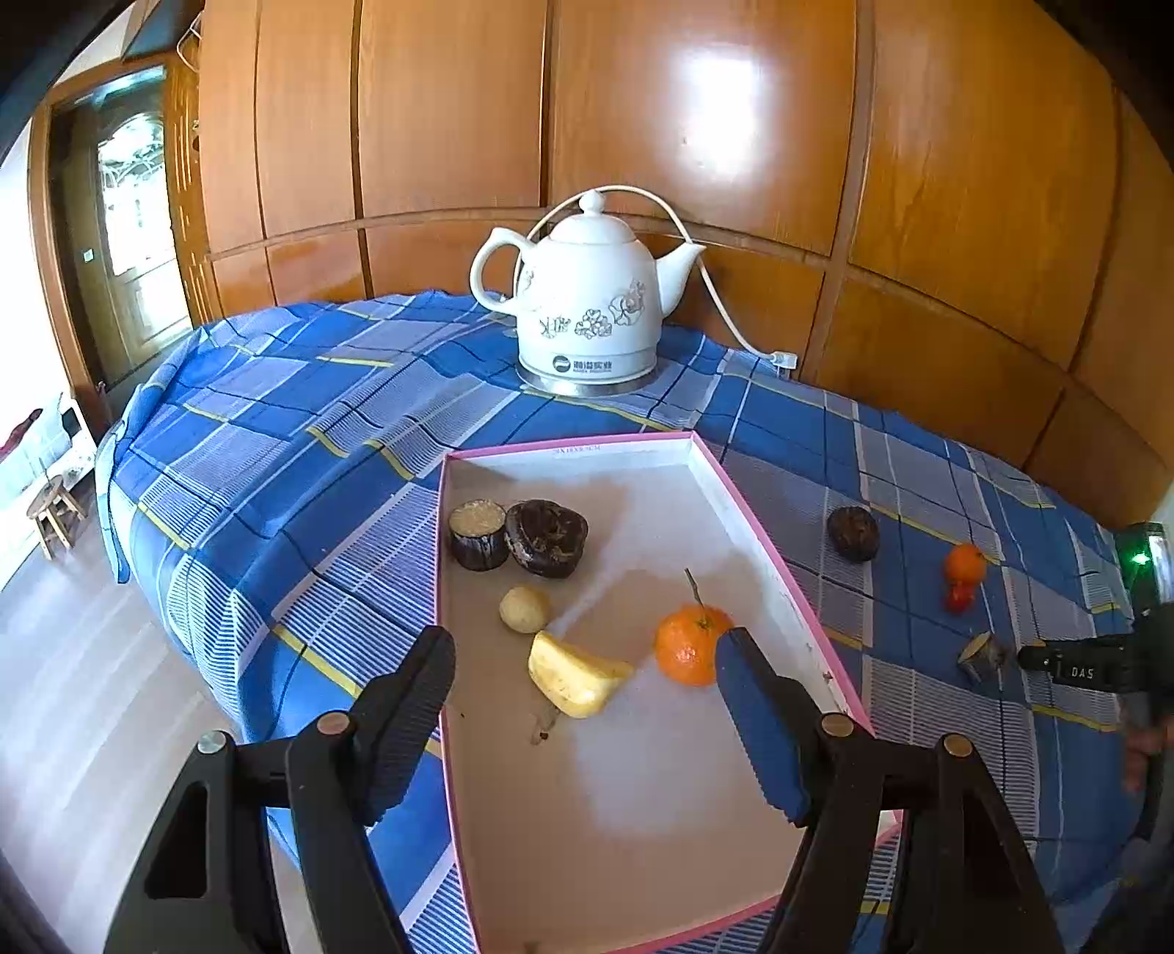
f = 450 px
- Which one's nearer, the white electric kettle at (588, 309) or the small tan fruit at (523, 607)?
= small tan fruit
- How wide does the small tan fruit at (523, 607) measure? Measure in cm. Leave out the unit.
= 2.6
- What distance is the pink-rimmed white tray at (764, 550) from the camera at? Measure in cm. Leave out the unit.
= 25.2
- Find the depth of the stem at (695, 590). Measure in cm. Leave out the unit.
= 25.9
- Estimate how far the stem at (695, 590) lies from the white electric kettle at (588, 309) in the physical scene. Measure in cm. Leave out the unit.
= 26.3
